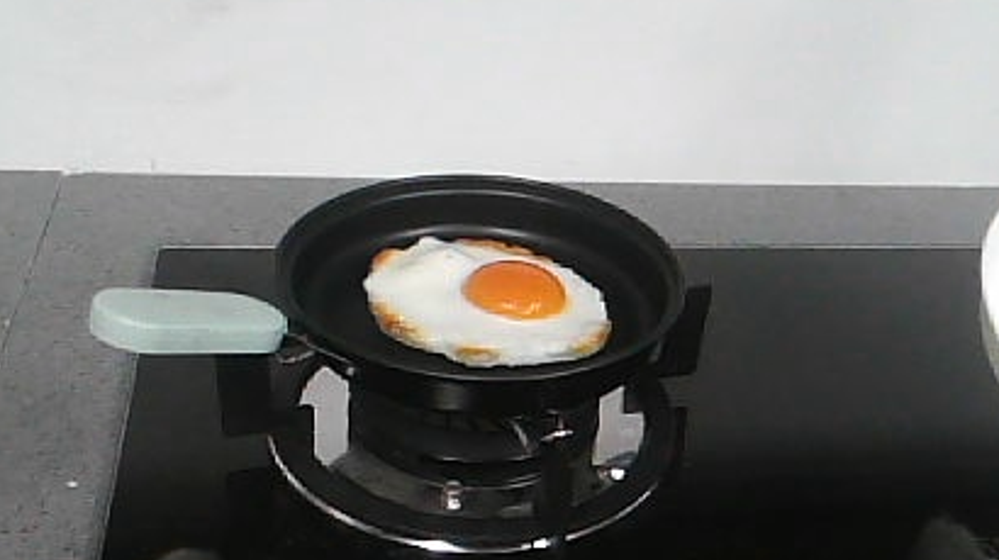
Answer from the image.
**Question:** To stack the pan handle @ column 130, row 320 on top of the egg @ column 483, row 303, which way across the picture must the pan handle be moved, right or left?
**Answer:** Right

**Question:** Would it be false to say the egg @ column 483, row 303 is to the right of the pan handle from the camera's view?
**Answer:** No

